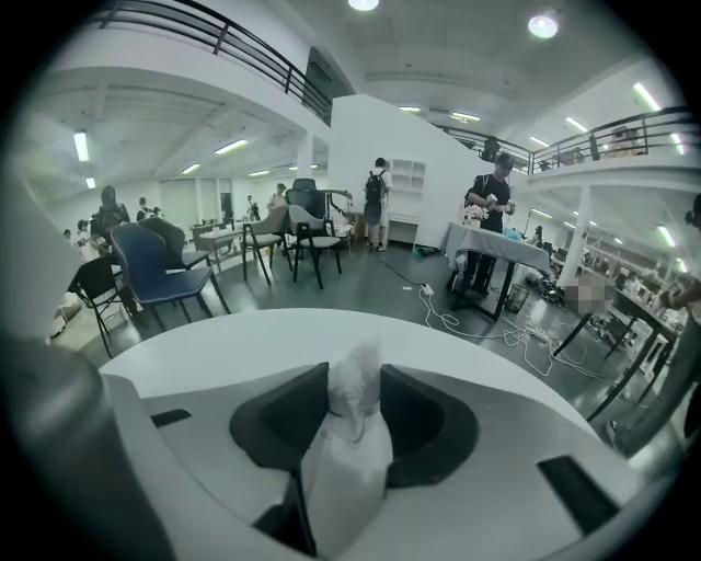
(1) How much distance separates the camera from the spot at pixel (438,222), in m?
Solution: 3.532 m
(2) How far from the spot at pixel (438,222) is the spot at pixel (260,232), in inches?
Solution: 145.6 in
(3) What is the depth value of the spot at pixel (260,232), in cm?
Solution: 145.1 cm
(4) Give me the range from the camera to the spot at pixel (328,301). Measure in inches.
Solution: 59.0 in
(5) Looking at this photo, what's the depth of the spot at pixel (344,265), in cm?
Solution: 238.1 cm
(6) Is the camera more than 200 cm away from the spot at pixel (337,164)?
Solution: yes
